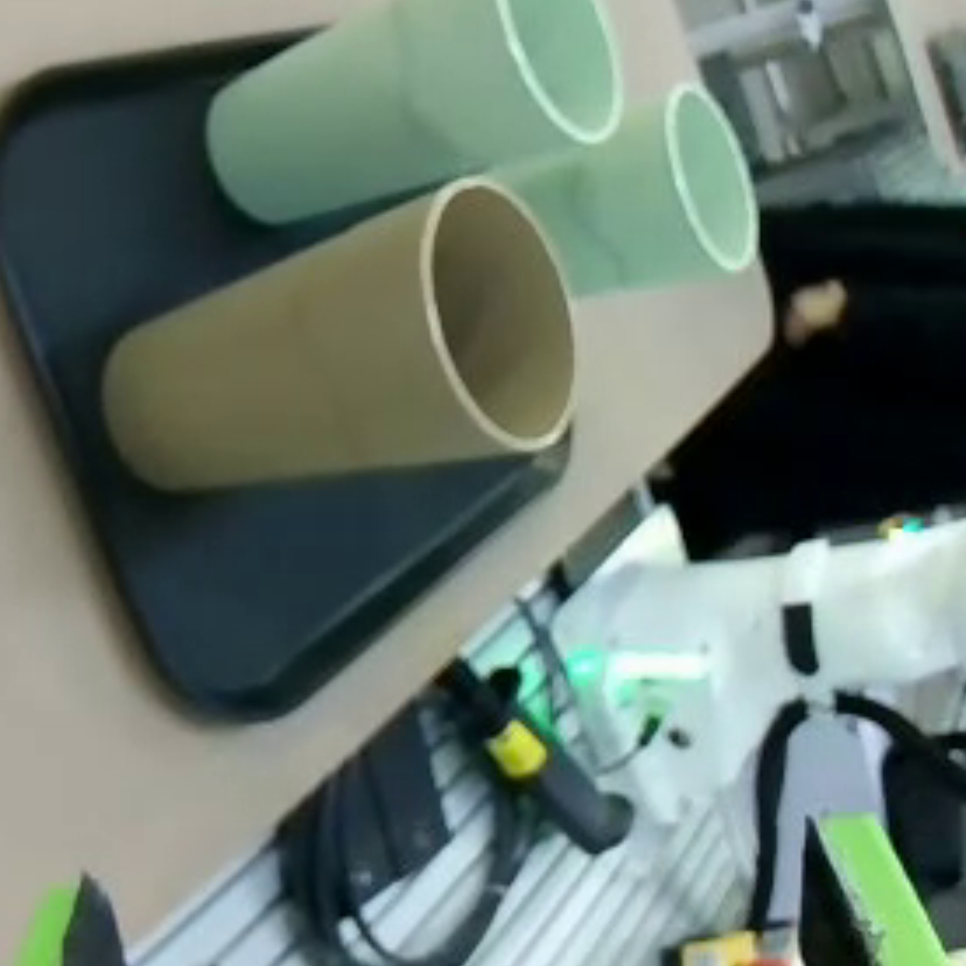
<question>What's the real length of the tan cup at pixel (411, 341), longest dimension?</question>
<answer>about 16.7 cm</answer>
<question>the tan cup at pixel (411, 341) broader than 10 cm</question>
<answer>no</answer>
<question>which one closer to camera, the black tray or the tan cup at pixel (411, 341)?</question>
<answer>the tan cup</answer>
